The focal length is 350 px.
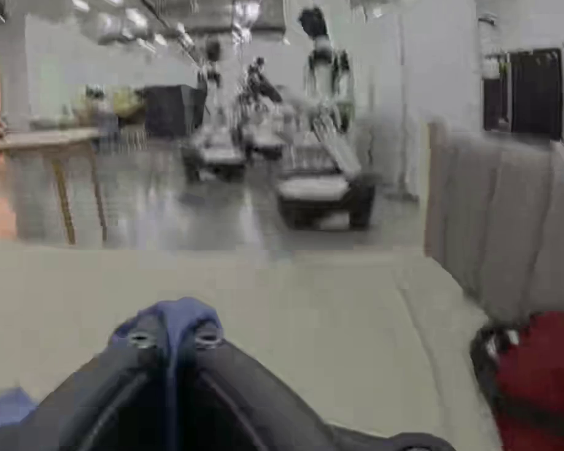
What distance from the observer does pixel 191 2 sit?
24.625ft

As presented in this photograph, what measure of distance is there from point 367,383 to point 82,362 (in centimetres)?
48.4

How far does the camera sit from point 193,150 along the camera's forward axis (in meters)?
3.657

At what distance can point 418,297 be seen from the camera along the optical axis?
0.788 m

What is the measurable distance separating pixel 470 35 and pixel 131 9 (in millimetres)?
7900

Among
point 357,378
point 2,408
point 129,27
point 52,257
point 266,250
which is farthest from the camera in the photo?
point 129,27

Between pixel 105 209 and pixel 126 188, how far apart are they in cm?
81.8

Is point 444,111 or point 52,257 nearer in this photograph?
point 52,257

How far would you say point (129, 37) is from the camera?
23.321ft

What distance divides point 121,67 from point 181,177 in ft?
17.125

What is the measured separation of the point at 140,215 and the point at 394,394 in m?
2.687

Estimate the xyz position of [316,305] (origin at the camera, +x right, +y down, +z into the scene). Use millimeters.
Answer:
(81, 177, 778)

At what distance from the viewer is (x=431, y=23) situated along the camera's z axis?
93.24 inches

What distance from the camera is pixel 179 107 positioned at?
25.641 feet

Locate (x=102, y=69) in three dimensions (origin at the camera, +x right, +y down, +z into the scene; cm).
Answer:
(-431.3, -388.2, 717.2)

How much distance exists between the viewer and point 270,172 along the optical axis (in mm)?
4380

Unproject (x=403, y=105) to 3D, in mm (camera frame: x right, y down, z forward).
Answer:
(1184, -1052, 3064)

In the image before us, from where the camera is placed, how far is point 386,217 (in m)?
2.777

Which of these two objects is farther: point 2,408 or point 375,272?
point 375,272

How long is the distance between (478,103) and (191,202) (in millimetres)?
2556

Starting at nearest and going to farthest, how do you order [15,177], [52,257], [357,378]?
[357,378] < [52,257] < [15,177]

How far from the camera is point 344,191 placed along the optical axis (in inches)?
93.52

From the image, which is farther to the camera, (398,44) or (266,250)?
(398,44)
